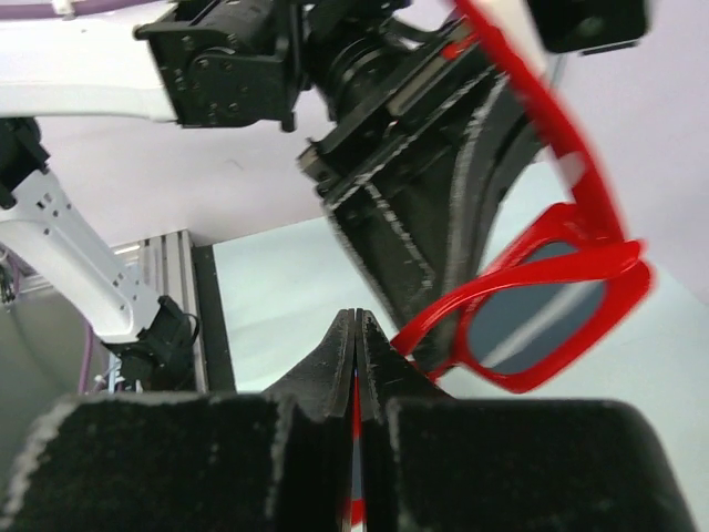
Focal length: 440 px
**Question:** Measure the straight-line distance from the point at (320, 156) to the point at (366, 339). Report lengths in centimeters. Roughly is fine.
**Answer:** About 10cm.

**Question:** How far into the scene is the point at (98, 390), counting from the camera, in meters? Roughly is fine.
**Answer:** About 0.59m.

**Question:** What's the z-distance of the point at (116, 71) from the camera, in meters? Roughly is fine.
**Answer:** About 0.24m.

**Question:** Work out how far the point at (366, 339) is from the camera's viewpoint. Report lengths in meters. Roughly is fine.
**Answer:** About 0.11m.

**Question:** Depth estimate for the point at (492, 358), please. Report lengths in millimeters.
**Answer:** About 147mm.

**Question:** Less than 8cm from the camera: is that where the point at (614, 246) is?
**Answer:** No.

